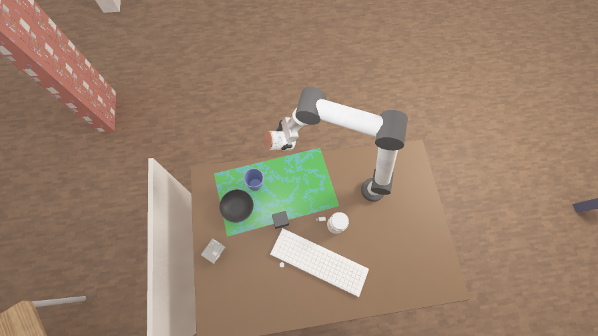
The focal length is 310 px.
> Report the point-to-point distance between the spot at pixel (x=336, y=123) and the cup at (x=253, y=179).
~2 feet
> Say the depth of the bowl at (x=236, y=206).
~5 feet
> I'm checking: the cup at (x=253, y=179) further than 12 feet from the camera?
No
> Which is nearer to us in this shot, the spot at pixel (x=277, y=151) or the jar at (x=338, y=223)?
The jar at (x=338, y=223)
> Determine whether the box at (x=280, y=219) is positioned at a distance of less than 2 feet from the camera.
No
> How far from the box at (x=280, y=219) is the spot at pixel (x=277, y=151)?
~3 feet
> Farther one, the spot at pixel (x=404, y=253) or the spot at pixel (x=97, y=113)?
The spot at pixel (x=97, y=113)
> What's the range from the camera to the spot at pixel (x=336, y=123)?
~3 feet
